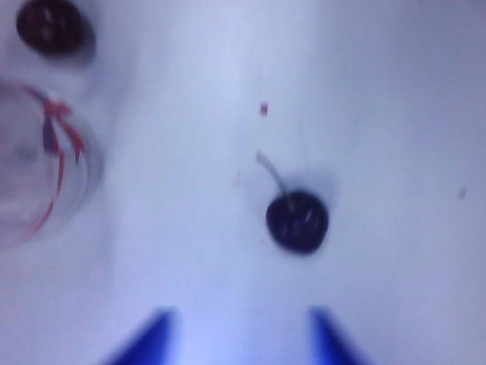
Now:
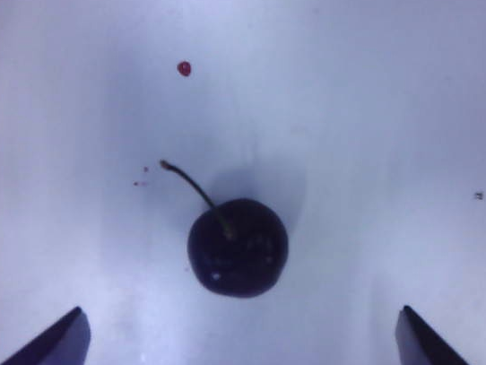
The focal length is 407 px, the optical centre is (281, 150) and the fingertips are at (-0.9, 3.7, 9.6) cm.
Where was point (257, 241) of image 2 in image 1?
[309, 214]
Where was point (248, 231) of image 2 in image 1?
[304, 206]
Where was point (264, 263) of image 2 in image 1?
[313, 228]
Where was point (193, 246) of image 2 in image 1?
[270, 216]
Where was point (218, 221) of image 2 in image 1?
[286, 200]
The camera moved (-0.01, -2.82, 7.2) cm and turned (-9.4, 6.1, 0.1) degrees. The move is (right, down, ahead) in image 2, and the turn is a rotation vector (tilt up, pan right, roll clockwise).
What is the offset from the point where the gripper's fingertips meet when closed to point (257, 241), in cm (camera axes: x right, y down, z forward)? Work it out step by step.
Match in image 1: (309, 214)
Lens distortion: small
With the camera's turn undone = (309, 214) rotated by (9.4, -6.1, -0.1) degrees = (265, 147)
Shift in y = 147 − 241 = -94 px
Pixels from centre = 147 − 150 = -3 px
Depth = (focal length × move down − pixels from centre × move ahead) / shift = (407 × (-2.82) − (-3) × 7.2) / (-94) = (-1147.74 − (-21.6)) / (-94) = -1126.14 / (-94) = 12.0 cm
Right of the camera = (x − centre x) × depth / focal length = (257 − 281) × 12.0 / 407 = -0.7 cm
Down from the camera = (y − centre y) × depth / focal length = (241 − 150) × 12.0 / 407 = 2.7 cm
From the fingertips = (right, down, depth) − fingertips = (-0.7, 2.7, 12.0) − (-0.9, 3.7, 9.6) = (0.2, -1.0, 2.4) cm
Between the fingers? no
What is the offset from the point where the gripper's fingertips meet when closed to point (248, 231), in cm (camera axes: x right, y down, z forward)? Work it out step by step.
Match in image 1: (304, 206)
Lens distortion: small
With the camera's turn undone = (304, 206) rotated by (9.4, -6.1, -0.1) degrees = (261, 139)
Shift in y = 139 − 231 = -92 px
Pixels from centre = 139 − 150 = -11 px
Depth = (focal length × move down − pixels from centre × move ahead) / shift = (407 × (-2.82) − (-11) × 7.2) / (-92) = (-1147.74 − (-79.2)) / (-92) = -1068.54 / (-92) = 11.6 cm
Right of the camera = (x − centre x) × depth / focal length = (248 − 281) × 11.6 / 407 = -0.9 cm
Down from the camera = (y − centre y) × depth / focal length = (231 − 150) × 11.6 / 407 = 2.3 cm
From the fingertips = (right, down, depth) − fingertips = (-0.9, 2.3, 11.6) − (-0.9, 3.7, 9.6) = (0.0, -1.4, 2.0) cm
Between the fingers? no
